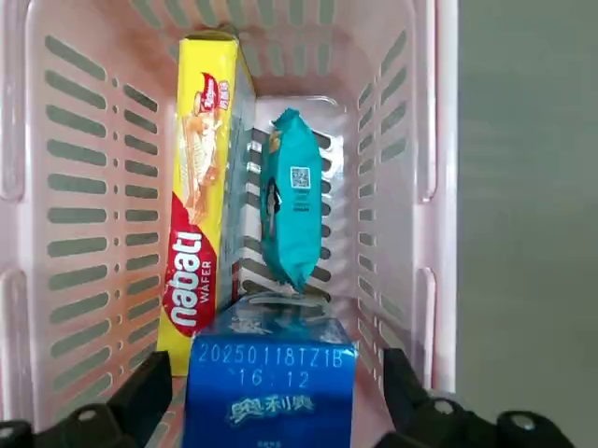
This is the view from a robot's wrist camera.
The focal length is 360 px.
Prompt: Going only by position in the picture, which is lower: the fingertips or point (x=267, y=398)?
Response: point (x=267, y=398)

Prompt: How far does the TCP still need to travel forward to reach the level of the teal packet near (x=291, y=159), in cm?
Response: 10.2 cm

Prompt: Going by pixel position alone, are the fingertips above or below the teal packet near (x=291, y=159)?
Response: below

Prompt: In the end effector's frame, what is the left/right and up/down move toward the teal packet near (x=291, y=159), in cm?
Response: 0.2 cm right, 8.9 cm up

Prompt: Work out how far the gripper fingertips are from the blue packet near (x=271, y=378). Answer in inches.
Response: 1.2 in

